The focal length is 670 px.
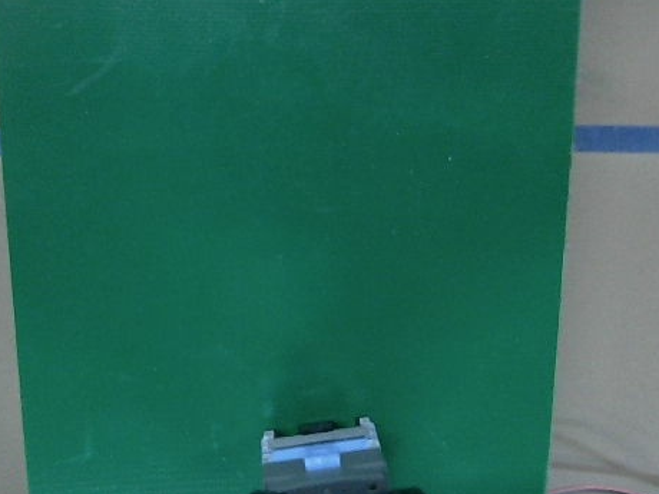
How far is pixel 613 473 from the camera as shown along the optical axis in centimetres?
27.8

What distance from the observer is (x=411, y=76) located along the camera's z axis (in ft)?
0.57

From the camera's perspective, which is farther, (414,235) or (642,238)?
(642,238)

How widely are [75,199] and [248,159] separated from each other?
0.151 feet

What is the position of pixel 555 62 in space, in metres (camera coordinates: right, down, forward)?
(0.057, -0.047, 0.177)

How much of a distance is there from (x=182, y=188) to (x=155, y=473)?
8.0cm

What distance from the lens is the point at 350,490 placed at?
15.5cm

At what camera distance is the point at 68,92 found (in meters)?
0.17

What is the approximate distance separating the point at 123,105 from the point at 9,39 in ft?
0.10

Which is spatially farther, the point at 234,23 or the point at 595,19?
the point at 595,19

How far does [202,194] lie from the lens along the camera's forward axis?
0.17m

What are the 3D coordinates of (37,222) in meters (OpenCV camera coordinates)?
(-0.076, -0.006, 0.169)

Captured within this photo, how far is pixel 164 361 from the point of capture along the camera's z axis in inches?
7.01

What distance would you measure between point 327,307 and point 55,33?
0.10 m

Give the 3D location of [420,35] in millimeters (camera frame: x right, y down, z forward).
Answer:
(23, -54, 174)

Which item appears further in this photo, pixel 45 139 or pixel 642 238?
pixel 642 238

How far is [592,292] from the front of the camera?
0.27 metres

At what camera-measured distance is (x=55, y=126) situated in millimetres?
167

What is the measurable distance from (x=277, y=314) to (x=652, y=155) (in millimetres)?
166

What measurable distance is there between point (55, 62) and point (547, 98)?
0.412 feet

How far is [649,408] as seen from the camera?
27.5cm
